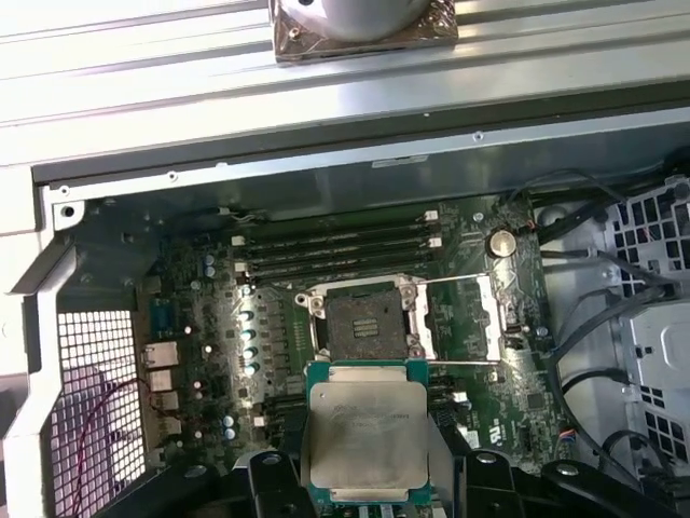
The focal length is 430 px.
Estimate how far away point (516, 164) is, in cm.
26.2
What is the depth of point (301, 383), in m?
0.328
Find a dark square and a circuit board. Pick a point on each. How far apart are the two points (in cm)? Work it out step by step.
Dark square: at (364, 324), depth: about 32.9 cm
Circuit board: at (223, 294), depth: about 33.6 cm
Gap in the image plane: about 11.3 cm
Depth gap = 33.6 - 32.9 = 0.7 cm
Straight-line distance = sqrt(gap in the image plane^2 + depth gap^2) = sqrt(11.3^2 + 0.7^2) = 11.3 cm
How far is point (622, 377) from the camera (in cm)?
33.0
